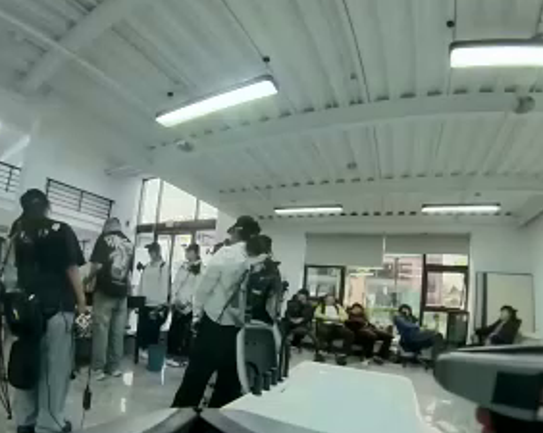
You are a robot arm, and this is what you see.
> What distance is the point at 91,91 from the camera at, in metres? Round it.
approximately 2.61 metres
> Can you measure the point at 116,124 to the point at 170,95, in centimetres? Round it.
approximately 100 centimetres
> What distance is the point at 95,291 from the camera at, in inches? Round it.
approximately 95 inches
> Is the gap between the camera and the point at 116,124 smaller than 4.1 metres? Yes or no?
yes
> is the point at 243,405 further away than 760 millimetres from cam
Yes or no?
yes
